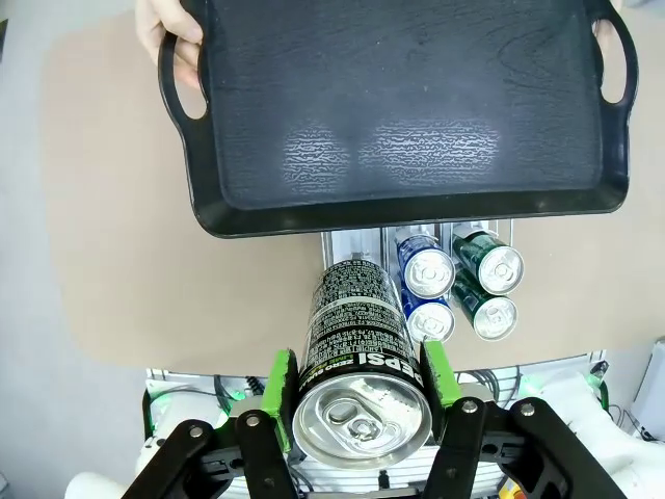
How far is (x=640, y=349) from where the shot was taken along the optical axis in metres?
1.466

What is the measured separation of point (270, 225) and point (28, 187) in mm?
1876

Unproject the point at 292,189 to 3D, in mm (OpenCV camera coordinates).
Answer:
(-33, -53, 309)

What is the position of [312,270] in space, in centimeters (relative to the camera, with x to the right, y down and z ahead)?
(-2.8, 2.4, 52.3)

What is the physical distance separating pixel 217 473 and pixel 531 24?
36.0 centimetres

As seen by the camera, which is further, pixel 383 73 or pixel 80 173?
pixel 80 173

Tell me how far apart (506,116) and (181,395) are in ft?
2.549

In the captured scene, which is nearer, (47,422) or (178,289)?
(178,289)

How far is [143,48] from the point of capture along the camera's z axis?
1.483ft

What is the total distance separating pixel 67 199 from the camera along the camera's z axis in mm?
520

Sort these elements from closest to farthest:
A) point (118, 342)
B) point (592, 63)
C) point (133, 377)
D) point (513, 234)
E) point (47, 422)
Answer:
1. point (592, 63)
2. point (513, 234)
3. point (118, 342)
4. point (133, 377)
5. point (47, 422)

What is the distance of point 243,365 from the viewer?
1.866 feet

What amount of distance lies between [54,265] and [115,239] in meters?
0.167

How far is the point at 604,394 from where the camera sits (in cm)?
67.9

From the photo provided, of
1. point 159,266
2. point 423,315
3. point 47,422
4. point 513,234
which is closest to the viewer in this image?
point 423,315

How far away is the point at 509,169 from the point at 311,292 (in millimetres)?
328

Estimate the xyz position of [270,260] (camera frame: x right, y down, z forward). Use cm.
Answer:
(-8.6, 0.9, 52.3)

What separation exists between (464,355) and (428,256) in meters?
0.258

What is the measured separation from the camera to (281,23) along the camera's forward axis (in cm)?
26.2

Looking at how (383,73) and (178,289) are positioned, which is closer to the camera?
(383,73)

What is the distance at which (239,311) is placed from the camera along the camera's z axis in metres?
0.545

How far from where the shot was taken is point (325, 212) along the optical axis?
30.6cm

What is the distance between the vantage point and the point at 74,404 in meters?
1.771
